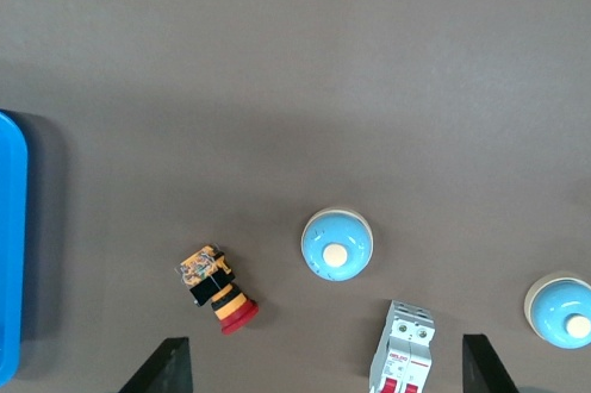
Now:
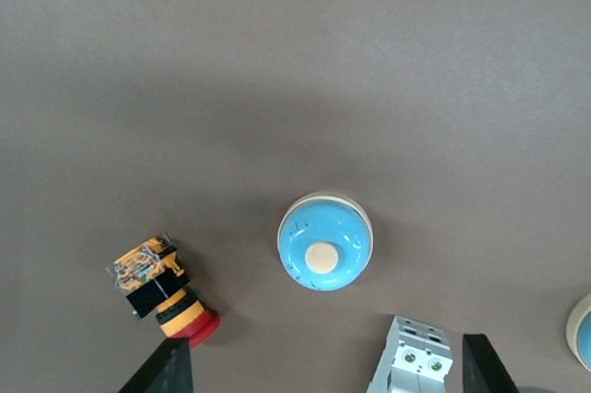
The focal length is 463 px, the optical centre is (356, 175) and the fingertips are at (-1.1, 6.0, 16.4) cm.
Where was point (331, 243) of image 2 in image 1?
[341, 244]
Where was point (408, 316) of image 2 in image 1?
[402, 300]
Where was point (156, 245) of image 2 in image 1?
[210, 251]
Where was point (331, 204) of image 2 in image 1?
[341, 216]
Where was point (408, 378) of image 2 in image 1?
[401, 343]
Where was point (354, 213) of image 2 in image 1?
[358, 222]
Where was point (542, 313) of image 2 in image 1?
[505, 295]
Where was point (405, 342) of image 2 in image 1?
[399, 317]
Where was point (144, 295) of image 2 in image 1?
[203, 289]
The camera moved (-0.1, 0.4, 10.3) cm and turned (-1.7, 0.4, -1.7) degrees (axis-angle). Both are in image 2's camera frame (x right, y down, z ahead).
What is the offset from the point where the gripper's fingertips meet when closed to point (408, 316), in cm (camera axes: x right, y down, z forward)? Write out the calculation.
Match in image 1: (402, 300)
Lens distortion: small
Corrected for the turn = (402, 300) rotated by (1.7, -0.4, 1.7) degrees = (395, 287)
Parallax in y = 287 - 316 = -29 px
Pixels from centre = 287 - 175 = 112 px
Depth = (focal length * move down - pixels from centre * move ahead) / parallax = (463 * 0.4 - 112 * 10.3) / (-29) = (185.2 - 1153.6) / (-29) = -968.4 / (-29) = 33.4 cm
Right of the camera = (x - centre x) * depth / focal length = (408 - 356) * 33.4 / 463 = 3.8 cm
Down from the camera = (y - centre y) * depth / focal length = (316 - 175) * 33.4 / 463 = 10.2 cm
Offset = (right, down, depth) - fingertips = (3.8, 10.2, 33.4) - (-1.1, 6.0, 16.4) = (4.9, 4.2, 17.0) cm
Between the fingers? no
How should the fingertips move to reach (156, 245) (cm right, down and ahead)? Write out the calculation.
Match in image 1: (210, 251)
Lens distortion: small
Corrected for the turn = (210, 251) rotated by (1.7, -0.4, 1.7) degrees = (205, 233)
Parallax in x = 205 - 156 = 49 px
Pixels from centre = 205 - 356 = -151 px
Depth = (focal length * move right - pixels from centre * move ahead) / parallax = (463 * (-0.1) - (-151) * 10.3) / 49 = (-46.3 - (-1555.3)) / 49 = 1509 / 49 = 30.8 cm
Right of the camera = (x - centre x) * depth / focal length = (156 - 356) * 30.8 / 463 = -13.3 cm
Down from the camera = (y - centre y) * depth / focal length = (245 - 175) * 30.8 / 463 = 4.7 cm
Offset = (right, down, depth) - fingertips = (-13.3, 4.7, 30.8) - (-1.1, 6.0, 16.4) = (-12.2, -1.3, 14.4) cm
Between the fingers? no
